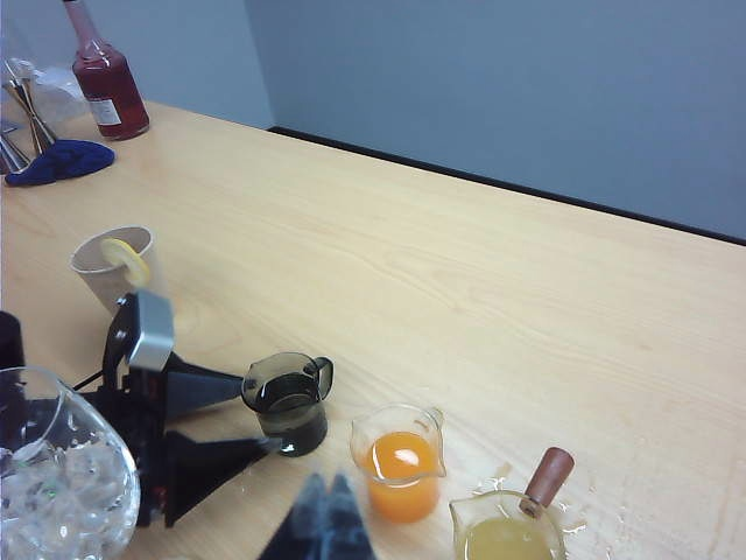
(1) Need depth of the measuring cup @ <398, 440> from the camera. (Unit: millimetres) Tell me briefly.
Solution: 365 mm, roughly.
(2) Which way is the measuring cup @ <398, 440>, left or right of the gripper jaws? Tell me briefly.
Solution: Right for the measuring cup @ <398, 440>.
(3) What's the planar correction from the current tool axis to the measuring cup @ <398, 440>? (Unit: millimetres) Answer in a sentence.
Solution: The gripper should go 18 mm right and 204 mm down.
